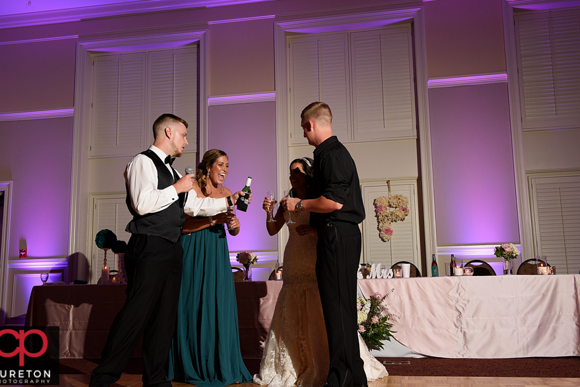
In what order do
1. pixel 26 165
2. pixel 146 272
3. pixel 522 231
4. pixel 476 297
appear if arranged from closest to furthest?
pixel 146 272, pixel 476 297, pixel 522 231, pixel 26 165

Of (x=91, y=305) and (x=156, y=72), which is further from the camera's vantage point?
(x=156, y=72)

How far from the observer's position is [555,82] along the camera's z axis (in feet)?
22.7

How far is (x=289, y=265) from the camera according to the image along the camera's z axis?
10.9 ft

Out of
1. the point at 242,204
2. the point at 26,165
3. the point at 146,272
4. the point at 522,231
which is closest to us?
the point at 146,272

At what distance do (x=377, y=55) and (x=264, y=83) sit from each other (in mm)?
1739

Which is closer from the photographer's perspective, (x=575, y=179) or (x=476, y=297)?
(x=476, y=297)

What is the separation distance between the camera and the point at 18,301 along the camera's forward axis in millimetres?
7471

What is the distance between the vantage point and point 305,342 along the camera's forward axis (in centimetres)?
324

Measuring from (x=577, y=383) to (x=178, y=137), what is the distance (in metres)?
3.00

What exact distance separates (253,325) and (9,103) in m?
6.04

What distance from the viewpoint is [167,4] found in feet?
25.3

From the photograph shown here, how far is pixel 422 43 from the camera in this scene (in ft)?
23.1

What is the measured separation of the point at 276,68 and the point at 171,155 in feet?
15.5

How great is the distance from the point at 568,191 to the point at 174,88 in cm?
600

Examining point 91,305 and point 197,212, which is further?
point 91,305

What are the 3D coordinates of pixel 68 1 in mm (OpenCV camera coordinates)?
(-3495, -3024, 7748)

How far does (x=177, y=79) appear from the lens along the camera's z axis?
7.85 meters

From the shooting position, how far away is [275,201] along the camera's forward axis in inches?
123

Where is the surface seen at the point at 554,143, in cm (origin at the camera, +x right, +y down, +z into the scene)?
(366, -70, 682)

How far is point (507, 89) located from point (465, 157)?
1104mm

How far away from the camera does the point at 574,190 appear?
22.2 feet

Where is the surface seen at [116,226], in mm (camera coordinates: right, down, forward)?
(-2720, 512, 7721)
